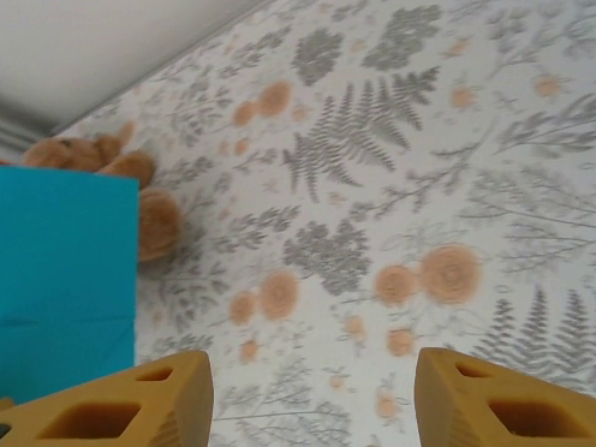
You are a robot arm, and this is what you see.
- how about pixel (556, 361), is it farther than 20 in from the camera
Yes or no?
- No.
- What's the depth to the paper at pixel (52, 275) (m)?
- 0.301 m.
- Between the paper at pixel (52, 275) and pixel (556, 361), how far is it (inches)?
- 12.0 in.
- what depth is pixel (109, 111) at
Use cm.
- 67.6 cm.
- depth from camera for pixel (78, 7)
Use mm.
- 597 mm.
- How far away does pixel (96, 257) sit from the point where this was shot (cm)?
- 32.1 cm.
